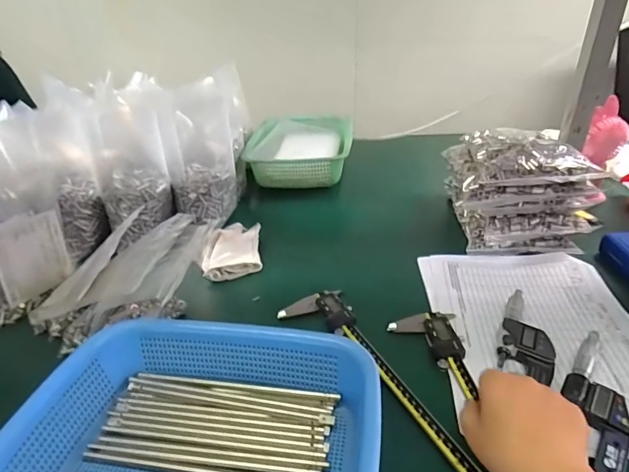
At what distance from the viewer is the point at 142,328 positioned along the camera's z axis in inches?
17.03

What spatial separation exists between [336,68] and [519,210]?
2.202 m

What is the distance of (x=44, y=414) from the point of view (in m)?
0.354

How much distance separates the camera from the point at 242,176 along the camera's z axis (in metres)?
0.871

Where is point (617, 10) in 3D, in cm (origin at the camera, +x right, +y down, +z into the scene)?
(40.7, -30.3, 56.0)

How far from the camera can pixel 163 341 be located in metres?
0.443

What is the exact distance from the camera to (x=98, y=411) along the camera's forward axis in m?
0.413

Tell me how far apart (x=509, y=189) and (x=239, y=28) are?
2.015m

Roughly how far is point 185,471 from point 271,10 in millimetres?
2343

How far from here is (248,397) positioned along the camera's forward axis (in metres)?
0.427

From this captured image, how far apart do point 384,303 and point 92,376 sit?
495mm

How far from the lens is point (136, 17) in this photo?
5.880ft

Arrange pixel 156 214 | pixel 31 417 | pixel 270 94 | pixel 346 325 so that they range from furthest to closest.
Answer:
pixel 270 94, pixel 156 214, pixel 346 325, pixel 31 417

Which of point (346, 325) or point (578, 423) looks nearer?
point (578, 423)

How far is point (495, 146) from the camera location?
2.019ft

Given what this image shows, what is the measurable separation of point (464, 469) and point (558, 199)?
0.393 metres

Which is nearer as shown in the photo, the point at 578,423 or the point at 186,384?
the point at 578,423

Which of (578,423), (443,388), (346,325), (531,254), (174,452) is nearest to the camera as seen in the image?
(578,423)

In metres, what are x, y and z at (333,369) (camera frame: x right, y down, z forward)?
(0.018, 0.130, 0.405)

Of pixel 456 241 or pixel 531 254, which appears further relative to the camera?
pixel 456 241

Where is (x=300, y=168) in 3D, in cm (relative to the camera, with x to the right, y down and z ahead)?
(-2.7, -13.3, 82.7)

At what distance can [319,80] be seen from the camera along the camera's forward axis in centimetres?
254.9

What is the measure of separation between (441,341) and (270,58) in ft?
7.330
